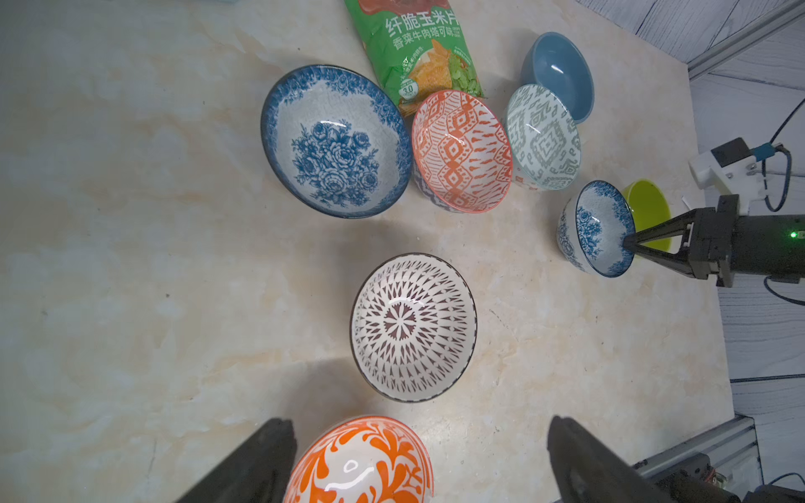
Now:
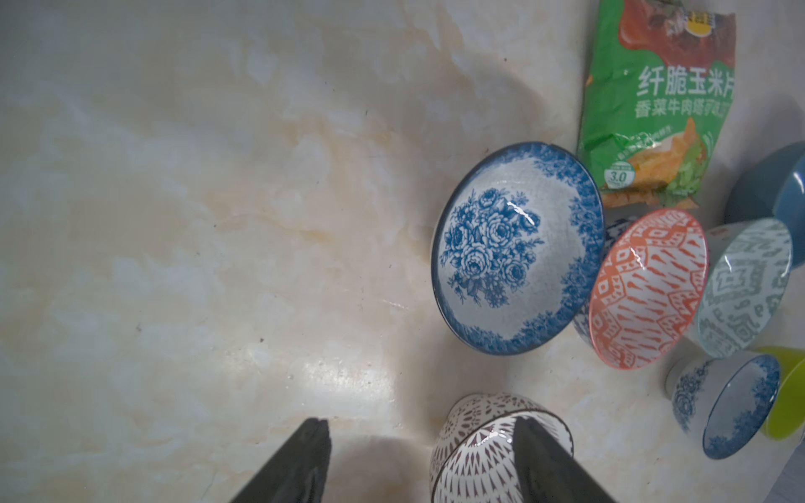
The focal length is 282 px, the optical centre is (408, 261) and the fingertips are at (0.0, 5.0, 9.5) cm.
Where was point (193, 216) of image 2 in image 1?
[78, 205]
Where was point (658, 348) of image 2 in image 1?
[501, 192]
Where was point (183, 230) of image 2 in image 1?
[71, 219]
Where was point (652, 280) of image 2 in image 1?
[481, 157]
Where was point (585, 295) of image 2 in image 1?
[410, 160]
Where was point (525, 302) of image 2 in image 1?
[381, 193]
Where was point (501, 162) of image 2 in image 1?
[299, 87]
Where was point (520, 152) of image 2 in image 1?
[306, 75]
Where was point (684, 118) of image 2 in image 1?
[428, 40]
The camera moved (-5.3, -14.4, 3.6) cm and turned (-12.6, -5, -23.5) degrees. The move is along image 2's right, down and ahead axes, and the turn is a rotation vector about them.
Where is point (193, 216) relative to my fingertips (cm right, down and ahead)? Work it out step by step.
Match in image 1: (78, 205)
Lens distortion: small
Corrected for the turn = (78, 205) rotated by (12.6, 5, 23.5) degrees = (158, 16)
Parallax in y = 16 - 216 = -200 px
Pixels from centre = 16 - 261 = -245 px
Depth = (focal length * move down - pixels from centre * move ahead) / parallax = (282 * (-14.4) - (-245) * 3.6) / (-200) = (-4060.8 - (-882)) / (-200) = -3178.8 / (-200) = 15.9 cm
Right of the camera: about -12.2 cm
Down from the camera: about -2.4 cm
Offset = (right, down, depth) - fingertips = (-12.2, -2.4, 15.9) - (0.0, 5.0, 9.5) = (-12.2, -7.4, 6.4) cm
Between the fingers? no
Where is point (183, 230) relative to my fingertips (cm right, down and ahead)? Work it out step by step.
Match in image 1: (71, 219)
Lens distortion: small
Corrected for the turn = (71, 219) rotated by (12.6, 5, 23.5) degrees = (149, 29)
Parallax in y = 29 - 230 = -201 px
Pixels from centre = 29 - 261 = -232 px
Depth = (focal length * move down - pixels from centre * move ahead) / parallax = (282 * (-14.4) - (-232) * 3.6) / (-201) = (-4060.8 - (-835.2)) / (-201) = -3225.6 / (-201) = 16.0 cm
Right of the camera: about -12.9 cm
Down from the camera: about -1.6 cm
Offset = (right, down, depth) - fingertips = (-12.9, -1.6, 16.0) - (0.0, 5.0, 9.5) = (-12.9, -6.6, 6.5) cm
Between the fingers? no
